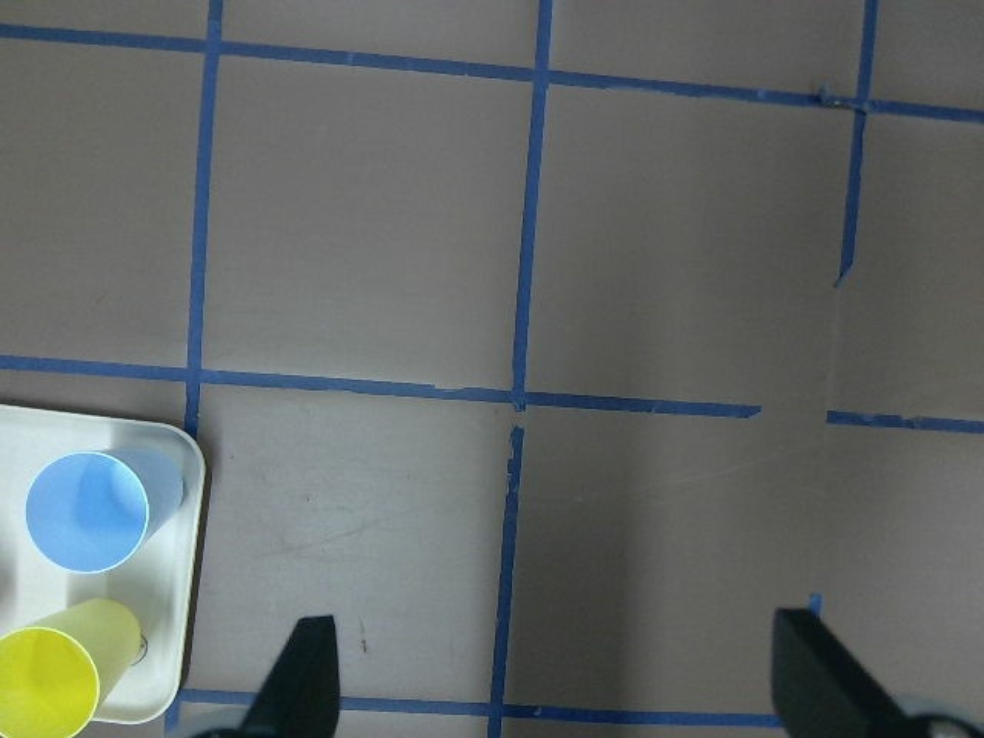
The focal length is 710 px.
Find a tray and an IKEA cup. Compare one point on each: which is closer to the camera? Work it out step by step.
Tray: at (151, 583), depth ≈ 52.2 cm
IKEA cup: at (97, 503), depth ≈ 46.8 cm
Depths: 46.8 < 52.2
Closer to the camera: IKEA cup
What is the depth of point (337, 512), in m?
0.53
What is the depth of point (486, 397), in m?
0.53
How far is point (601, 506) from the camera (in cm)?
53.9
